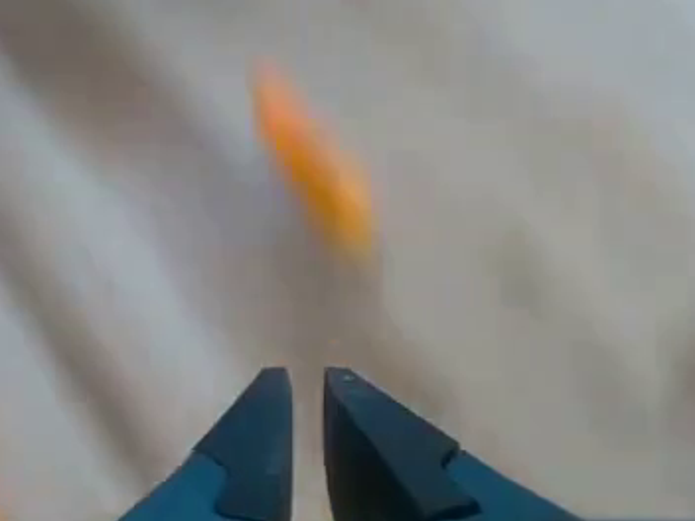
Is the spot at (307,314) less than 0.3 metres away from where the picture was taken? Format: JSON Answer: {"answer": true}
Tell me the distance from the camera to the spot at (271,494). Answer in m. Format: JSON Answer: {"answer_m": 0.062}
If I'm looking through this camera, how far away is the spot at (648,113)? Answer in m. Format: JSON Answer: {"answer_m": 0.198}
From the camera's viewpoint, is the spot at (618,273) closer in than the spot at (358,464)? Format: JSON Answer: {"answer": false}
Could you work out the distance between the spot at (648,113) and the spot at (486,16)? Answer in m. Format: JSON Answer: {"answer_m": 0.056}
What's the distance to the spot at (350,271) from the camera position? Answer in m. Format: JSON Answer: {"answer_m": 0.191}
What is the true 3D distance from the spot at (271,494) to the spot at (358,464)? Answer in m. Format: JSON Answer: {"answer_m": 0.022}
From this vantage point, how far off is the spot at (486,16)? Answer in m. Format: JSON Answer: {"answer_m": 0.210}
